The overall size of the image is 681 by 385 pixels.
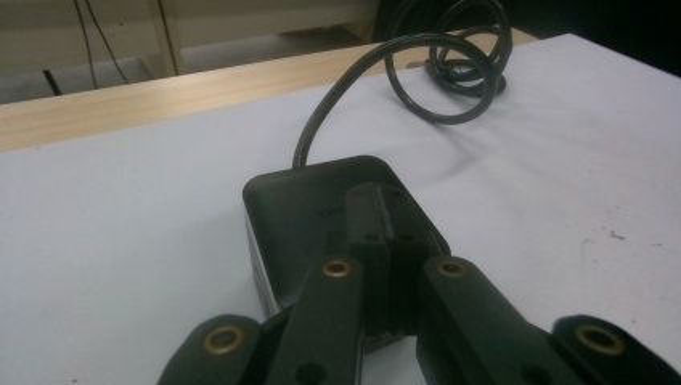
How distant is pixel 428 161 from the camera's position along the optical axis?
0.237 metres

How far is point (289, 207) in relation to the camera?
11.8cm

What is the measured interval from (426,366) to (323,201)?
0.208ft

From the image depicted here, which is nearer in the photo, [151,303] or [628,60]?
[151,303]

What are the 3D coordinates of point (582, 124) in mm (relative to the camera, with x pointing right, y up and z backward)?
(209, 59, -299)

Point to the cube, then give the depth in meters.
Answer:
[297, 209], 0.118 meters

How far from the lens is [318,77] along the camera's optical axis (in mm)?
346

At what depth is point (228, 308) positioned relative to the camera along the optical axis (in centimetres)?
15.0

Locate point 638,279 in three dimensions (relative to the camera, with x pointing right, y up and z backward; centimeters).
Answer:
(16.0, -4.7, -18.6)

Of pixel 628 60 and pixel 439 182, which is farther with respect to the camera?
pixel 628 60

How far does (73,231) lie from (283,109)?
15.1cm

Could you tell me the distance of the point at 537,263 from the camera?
0.610ft

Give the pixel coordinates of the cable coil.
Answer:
[448,72]

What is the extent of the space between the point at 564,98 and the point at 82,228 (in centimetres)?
39.1

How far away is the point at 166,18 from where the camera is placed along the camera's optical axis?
1.185 metres

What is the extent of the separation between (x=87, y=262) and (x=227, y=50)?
1685 mm

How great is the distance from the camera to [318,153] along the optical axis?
0.231m

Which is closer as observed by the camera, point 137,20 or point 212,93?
point 212,93

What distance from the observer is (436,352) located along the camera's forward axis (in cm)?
7.0
